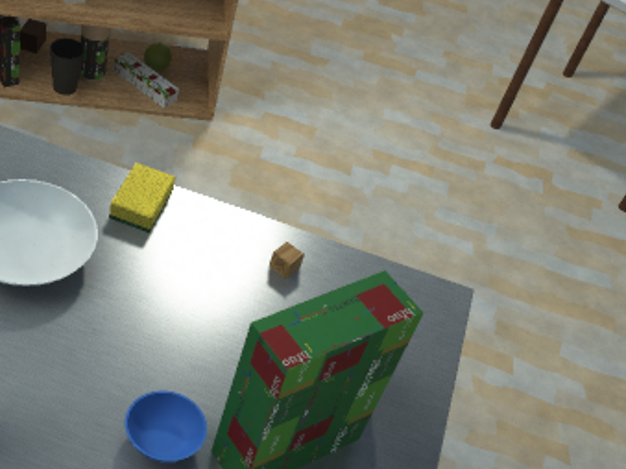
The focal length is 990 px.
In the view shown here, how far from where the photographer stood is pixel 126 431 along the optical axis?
1.034 m

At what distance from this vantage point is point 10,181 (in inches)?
48.99

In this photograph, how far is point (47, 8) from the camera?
2.215m

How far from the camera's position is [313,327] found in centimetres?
93.6

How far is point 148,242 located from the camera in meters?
1.277

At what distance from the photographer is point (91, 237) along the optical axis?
1.220 meters
